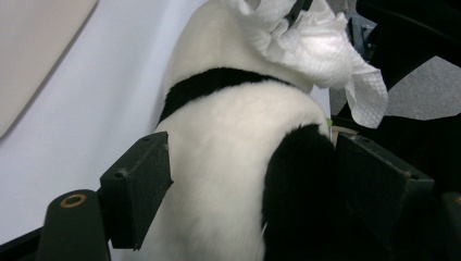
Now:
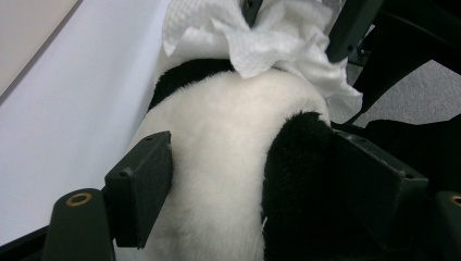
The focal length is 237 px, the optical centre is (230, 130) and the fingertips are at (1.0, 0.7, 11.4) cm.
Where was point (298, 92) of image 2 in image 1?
[297, 106]
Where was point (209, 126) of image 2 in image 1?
[215, 138]
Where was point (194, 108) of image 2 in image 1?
[202, 121]
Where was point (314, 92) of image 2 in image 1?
[313, 105]
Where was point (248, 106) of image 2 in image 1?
[251, 120]
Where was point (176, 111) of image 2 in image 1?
[186, 123]
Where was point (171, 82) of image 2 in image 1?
[181, 94]
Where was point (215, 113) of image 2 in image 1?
[221, 126]
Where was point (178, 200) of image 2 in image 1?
[186, 209]
